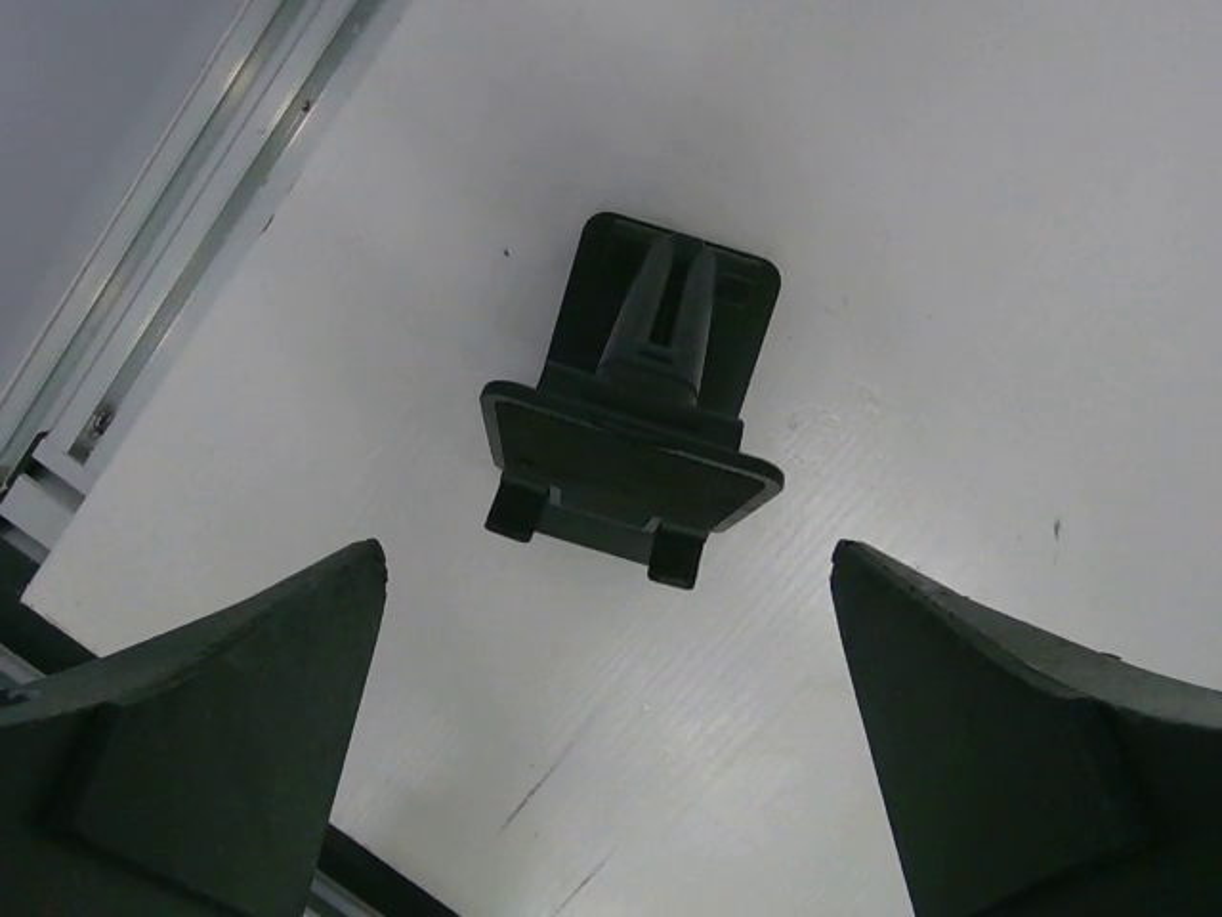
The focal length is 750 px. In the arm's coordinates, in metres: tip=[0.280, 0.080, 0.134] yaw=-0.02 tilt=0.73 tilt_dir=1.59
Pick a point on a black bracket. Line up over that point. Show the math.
Black bracket: at (621, 463)
Where the gripper would land: (616, 508)
Offset right in the picture ≈ 0.002 m
Offset up in the picture ≈ 0.015 m
Picture right, in the arm's axes = (cos(yaw), sin(yaw)) = (cos(-0.02), sin(-0.02)) = (1.000, -0.020)
Picture up, in the arm's axes = (-sin(yaw), cos(yaw)) = (0.020, 1.000)
Move = offset right · picture right + offset up · picture up = 0.002 · (1.000, -0.020) + 0.015 · (0.020, 1.000) = (0.002, 0.015) m
New position = tip + move = (0.280, 0.080) + (0.002, 0.015) = (0.282, 0.095) m
Length of the move = √(0.002² + 0.015²) = 0.015 m
Already lined up (within 0.02 m)? 0.015 < 0.02, so yes
